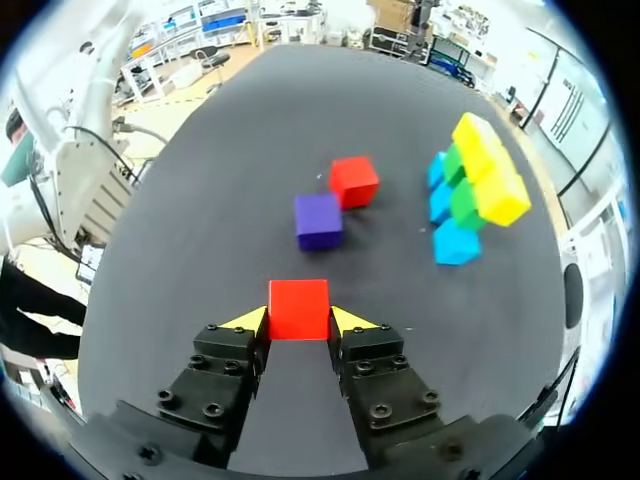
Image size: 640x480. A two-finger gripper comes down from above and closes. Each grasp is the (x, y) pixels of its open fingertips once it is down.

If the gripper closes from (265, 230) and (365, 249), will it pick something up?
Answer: Yes

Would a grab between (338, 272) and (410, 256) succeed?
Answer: No

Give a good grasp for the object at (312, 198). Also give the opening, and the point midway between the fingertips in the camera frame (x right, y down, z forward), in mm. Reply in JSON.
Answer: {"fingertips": [[282, 231], [349, 225]], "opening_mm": 52, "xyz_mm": [8, -3, 162]}

